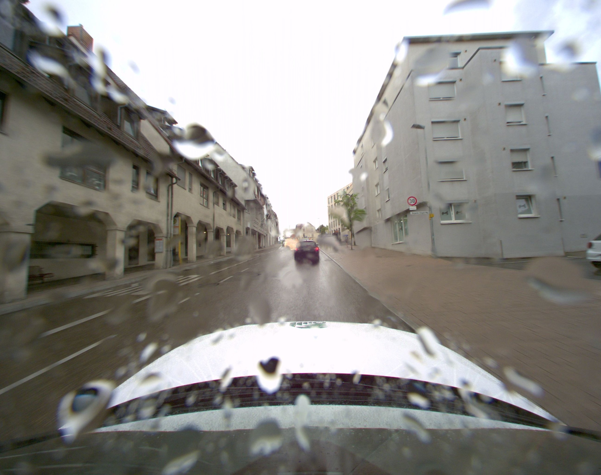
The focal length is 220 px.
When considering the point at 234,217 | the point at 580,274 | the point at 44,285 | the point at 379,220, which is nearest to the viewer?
the point at 580,274

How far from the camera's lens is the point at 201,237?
25.6 m

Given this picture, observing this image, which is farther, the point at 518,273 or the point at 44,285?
the point at 44,285

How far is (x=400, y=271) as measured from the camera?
949 cm

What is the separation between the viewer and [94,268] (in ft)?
40.4

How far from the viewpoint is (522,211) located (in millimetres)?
13010

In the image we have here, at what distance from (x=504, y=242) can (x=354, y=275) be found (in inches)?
389

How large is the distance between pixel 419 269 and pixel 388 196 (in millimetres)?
12353

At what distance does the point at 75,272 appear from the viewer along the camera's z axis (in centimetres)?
1127

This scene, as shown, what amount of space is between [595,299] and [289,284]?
7049mm

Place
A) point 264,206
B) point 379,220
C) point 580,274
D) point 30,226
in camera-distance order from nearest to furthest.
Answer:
point 580,274 → point 30,226 → point 379,220 → point 264,206

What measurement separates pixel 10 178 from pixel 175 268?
8.44 metres

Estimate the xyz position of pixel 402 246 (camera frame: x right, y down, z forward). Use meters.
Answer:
(7.97, 0.83, 18.37)

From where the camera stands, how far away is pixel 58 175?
25.7 feet

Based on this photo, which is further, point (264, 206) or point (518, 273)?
point (264, 206)

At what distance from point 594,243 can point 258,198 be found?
33473mm

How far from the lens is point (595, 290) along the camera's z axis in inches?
202

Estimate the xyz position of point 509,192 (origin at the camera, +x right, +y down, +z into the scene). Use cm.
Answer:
(1175, -248, 1288)

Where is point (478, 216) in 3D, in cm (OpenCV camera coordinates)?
(1090, -125, 1412)

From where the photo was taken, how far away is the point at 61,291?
7.84 m

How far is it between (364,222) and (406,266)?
1779 cm

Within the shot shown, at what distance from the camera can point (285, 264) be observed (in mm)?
13475

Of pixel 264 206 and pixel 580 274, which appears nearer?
pixel 580 274
